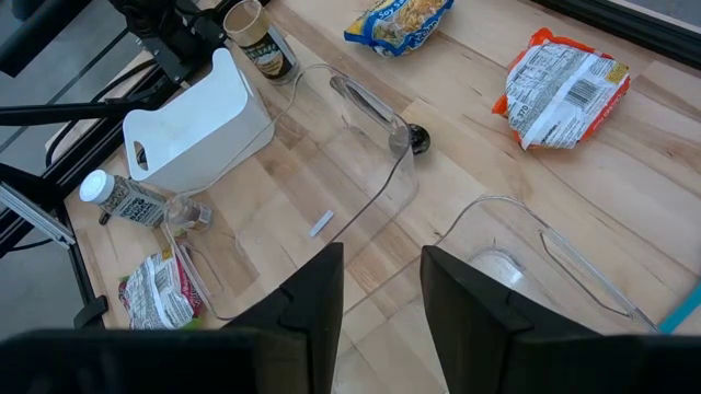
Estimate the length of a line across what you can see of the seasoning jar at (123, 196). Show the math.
True span ≈ 5.1 cm
Opposite edges: (117, 215), (129, 179)
Apparent span = sqrt((129 - 117)^2 + (215 - 179)^2) = 38 px
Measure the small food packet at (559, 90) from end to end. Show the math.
True span ≈ 12.6 cm
Opposite edges: (520, 142), (591, 48)
Apparent span = sqrt((591 - 520)^2 + (142 - 48)^2) = 118 px
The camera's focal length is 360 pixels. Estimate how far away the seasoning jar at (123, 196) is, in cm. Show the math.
Depth = focal length * true span / apparent span = 360 * 5.1 / 38 = 48.3 cm
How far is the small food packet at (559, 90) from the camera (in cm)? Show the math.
Depth = focal length * true span / apparent span = 360 * 12.6 / 118 = 38.4 cm
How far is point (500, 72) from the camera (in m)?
0.432
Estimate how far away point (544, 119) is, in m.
0.356
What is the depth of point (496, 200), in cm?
38.0
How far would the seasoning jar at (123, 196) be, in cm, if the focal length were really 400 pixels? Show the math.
Depth = focal length * true span / apparent span = 400 * 5.1 / 38 = 53.7 cm
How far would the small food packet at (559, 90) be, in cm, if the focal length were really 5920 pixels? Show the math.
Depth = focal length * true span / apparent span = 5920 * 12.6 / 118 = 632.1 cm
